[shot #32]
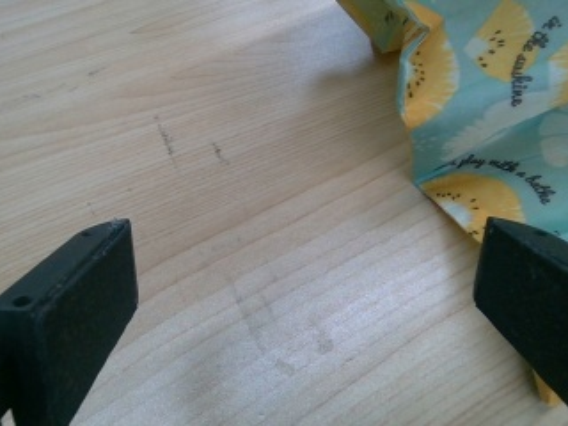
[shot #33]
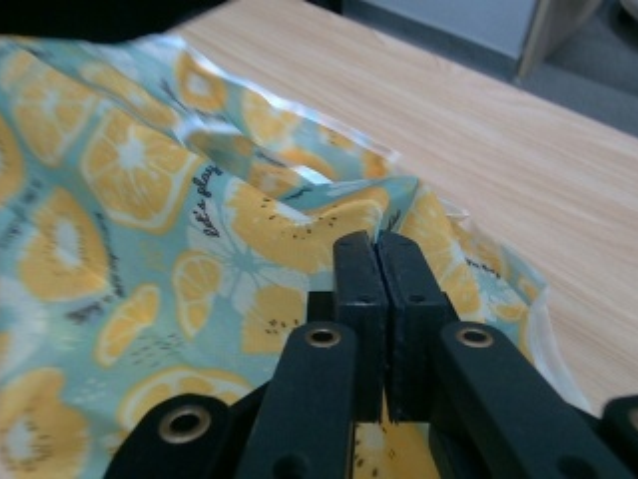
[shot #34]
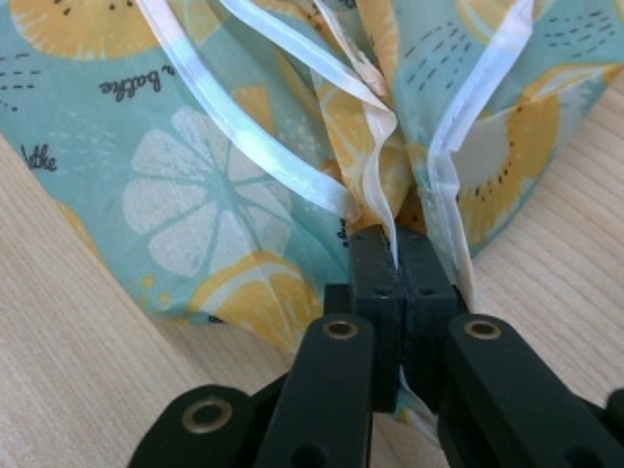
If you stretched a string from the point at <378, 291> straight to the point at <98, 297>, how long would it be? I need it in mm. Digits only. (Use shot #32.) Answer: 105
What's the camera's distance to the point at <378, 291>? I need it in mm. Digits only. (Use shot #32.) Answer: 149
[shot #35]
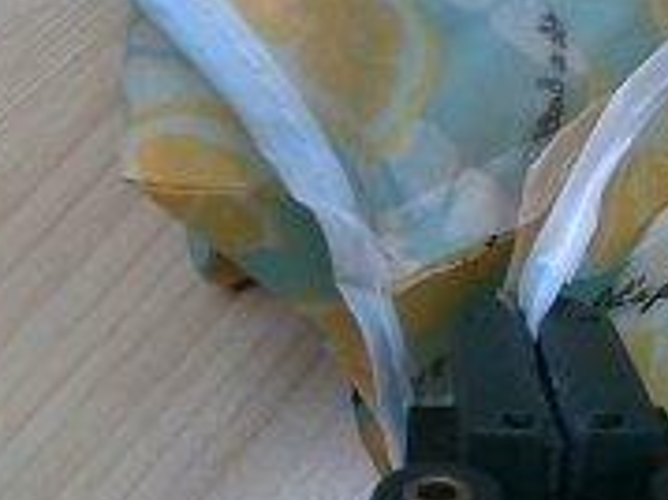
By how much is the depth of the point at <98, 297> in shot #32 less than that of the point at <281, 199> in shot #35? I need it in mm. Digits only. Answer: 37
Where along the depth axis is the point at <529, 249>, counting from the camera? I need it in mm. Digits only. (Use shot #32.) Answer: 79
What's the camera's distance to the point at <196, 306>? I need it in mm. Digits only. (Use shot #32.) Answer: 147
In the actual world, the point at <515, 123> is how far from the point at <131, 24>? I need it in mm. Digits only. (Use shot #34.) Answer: 105
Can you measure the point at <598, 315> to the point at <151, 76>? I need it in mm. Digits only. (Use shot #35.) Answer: 68
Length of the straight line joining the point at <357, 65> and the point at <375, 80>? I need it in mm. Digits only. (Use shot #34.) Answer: 6
